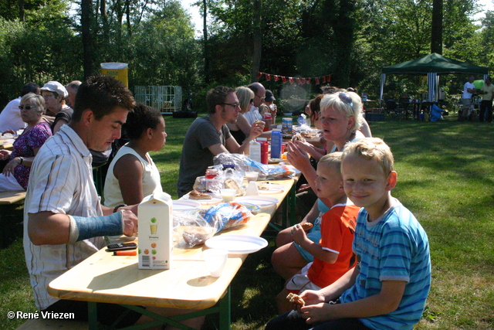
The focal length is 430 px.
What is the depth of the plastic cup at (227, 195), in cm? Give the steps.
Endpoints: (220, 193), (236, 193)
Actual size: about 10.6 cm
Size in pixels = 236 - 220 = 16 px
Distance = focal length * actual size / size in pixels = 430 * 10.6 / 16 = 284.9 cm
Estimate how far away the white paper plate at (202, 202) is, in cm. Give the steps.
Endpoints: (178, 199), (222, 200)
Actual size: about 30.9 cm
Size in pixels = sqrt((222 - 178)^2 + (200 - 199)^2) = 44 px
Distance = focal length * actual size / size in pixels = 430 * 30.9 / 44 = 302.0 cm
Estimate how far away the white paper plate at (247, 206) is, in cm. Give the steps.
Endpoints: (237, 201), (255, 214)
Actual size: about 14.4 cm
Size in pixels = sqrt((255 - 237)^2 + (214 - 201)^2) = 22 px
Distance = focal length * actual size / size in pixels = 430 * 14.4 / 22 = 281.5 cm
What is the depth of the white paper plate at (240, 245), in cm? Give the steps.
Endpoints: (204, 244), (268, 244)
Actual size: about 32.2 cm
Size in pixels = 268 - 204 = 64 px
Distance = focal length * actual size / size in pixels = 430 * 32.2 / 64 = 216.3 cm
